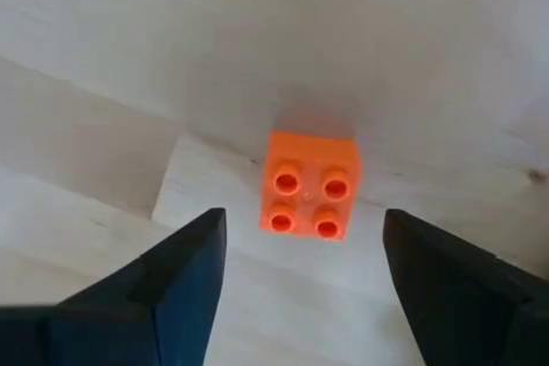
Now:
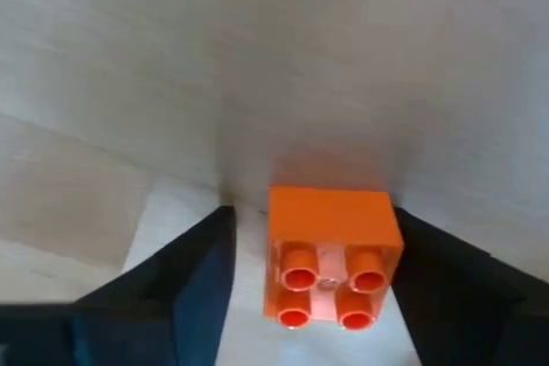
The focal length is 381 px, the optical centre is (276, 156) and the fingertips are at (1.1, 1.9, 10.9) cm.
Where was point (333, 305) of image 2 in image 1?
[311, 220]
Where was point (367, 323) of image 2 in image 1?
[336, 231]
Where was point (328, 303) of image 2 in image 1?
[308, 218]
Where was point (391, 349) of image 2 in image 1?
[377, 300]
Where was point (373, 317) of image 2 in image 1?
[341, 228]
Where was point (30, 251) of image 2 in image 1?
[91, 200]
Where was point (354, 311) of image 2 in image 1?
[326, 219]
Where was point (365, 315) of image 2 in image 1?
[334, 223]
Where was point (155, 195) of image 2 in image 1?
[179, 150]
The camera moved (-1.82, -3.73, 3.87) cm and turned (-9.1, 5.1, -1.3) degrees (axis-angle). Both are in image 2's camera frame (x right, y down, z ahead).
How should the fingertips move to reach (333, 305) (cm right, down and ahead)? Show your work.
Same point in image 1: (311, 220)
Lens distortion: small
With the camera's turn undone = (311, 220) rotated by (9.1, -5.1, 1.3) degrees = (276, 159)
Shift in y = 159 − 305 = -146 px
Pixels from centre = 159 − 156 = 3 px
Depth = (focal length × move down − pixels from centre × move ahead) / shift = (381 × (-3.73) − 3 × 3.87) / (-146) = (-1421.13 − 11.61) / (-146) = -1432.74 / (-146) = 9.8 cm
Right of the camera = (x − centre x) × depth / focal length = (333 − 276) × 9.8 / 381 = 1.5 cm
Down from the camera = (y − centre y) × depth / focal length = (305 − 156) × 9.8 / 381 = 3.8 cm
Offset = (right, down, depth) − fingertips = (1.5, 3.8, 9.8) − (1.1, 1.9, 10.9) = (0.4, 1.9, -1.1) cm
Between the fingers? maybe
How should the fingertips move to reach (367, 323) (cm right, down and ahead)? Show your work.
Same point in image 1: (336, 231)
Lens distortion: small
With the camera's turn undone = (336, 231) rotated by (9.1, -5.1, 1.3) degrees = (300, 170)
Shift in y = 170 − 323 = -153 px
Pixels from centre = 170 − 156 = 14 px
Depth = (focal length × move down − pixels from centre × move ahead) / shift = (381 × (-3.73) − 14 × 3.87) / (-153) = (-1421.13 − 54.18) / (-153) = -1475.31 / (-153) = 9.6 cm
Right of the camera = (x − centre x) × depth / focal length = (367 − 276) × 9.6 / 381 = 2.3 cm
Down from the camera = (y − centre y) × depth / focal length = (323 − 156) × 9.6 / 381 = 4.2 cm
Offset = (right, down, depth) − fingertips = (2.3, 4.2, 9.6) − (1.1, 1.9, 10.9) = (1.2, 2.3, -1.3) cm
Between the fingers? maybe
